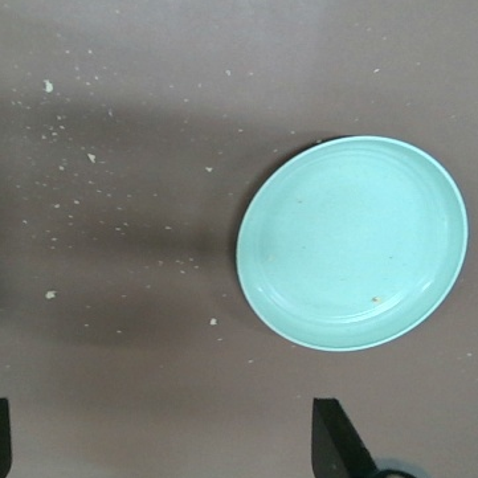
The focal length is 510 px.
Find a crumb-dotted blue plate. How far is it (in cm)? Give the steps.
Location: (354, 235)
Endpoints: (237, 243), (466, 243)
Apparent size = 466 - 237 = 229 px
True size ≈ 20.3 cm
Depth = focal length · true size / apparent size = 510 · 20.3 / 229 = 45.2 cm
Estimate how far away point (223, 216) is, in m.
0.451
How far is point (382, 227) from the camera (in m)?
0.455
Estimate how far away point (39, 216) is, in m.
0.444
